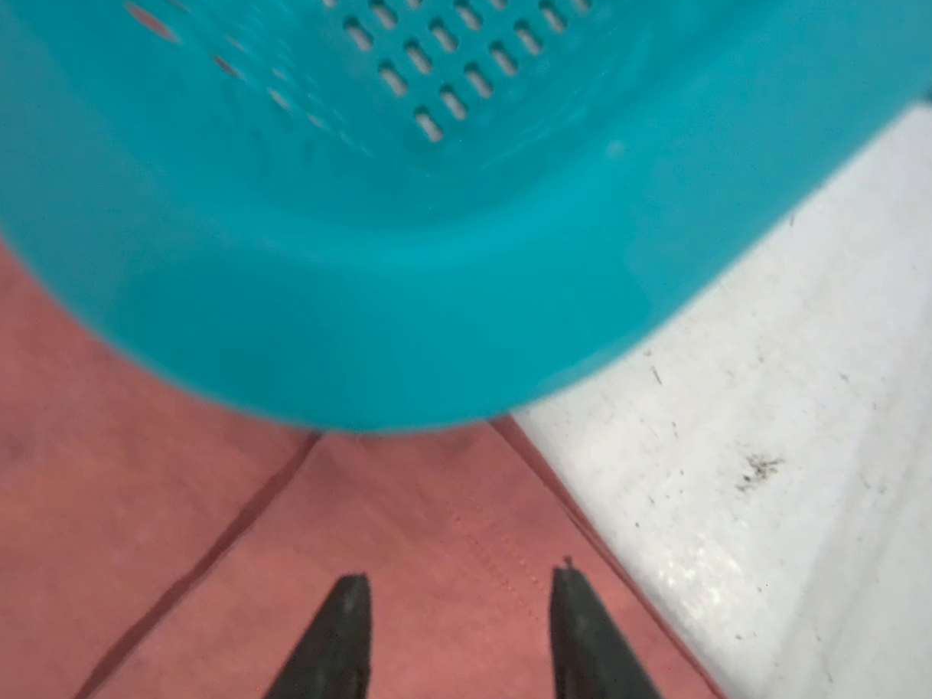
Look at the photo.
Operator: If a plan requires the marble at (x=880, y=468) to be left of the gripper in the camera view, is that requirement met?
Robot: no
Operator: Which vertical line of a 3x3 composition grid lies closer to the marble at (x=880, y=468): left or right?
Robot: right
